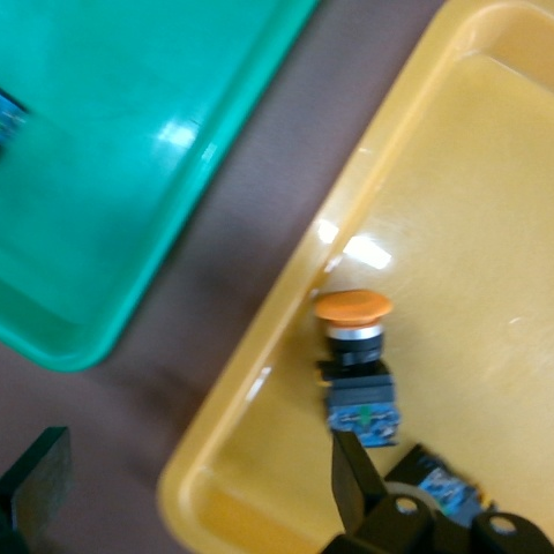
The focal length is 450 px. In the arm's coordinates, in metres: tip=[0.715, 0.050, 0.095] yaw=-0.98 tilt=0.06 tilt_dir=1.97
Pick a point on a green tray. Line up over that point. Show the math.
Green tray: at (151, 174)
Going straight down, the gripper lands at: (222, 374)
Gap right in the picture ≈ -0.039 m
Gap up in the picture ≈ 0.108 m
Picture right, in the arm's axes = (cos(yaw), sin(yaw)) = (cos(-0.98), sin(-0.98)) = (0.557, -0.830)
Picture up, in the arm's axes = (-sin(yaw), cos(yaw)) = (0.830, 0.557)
Move = gap right * picture right + gap up * picture up = -0.039 * (0.557, -0.830) + 0.108 * (0.830, 0.557) = (0.068, 0.093) m
Goal = tip + move = (0.715, 0.050) + (0.068, 0.093) = (0.783, 0.143) m
Length of the move = sqrt(0.068^2 + 0.093^2) = 0.115 m
Already lined up (within 0.02 m)? 0.115 >= 0.02, so no
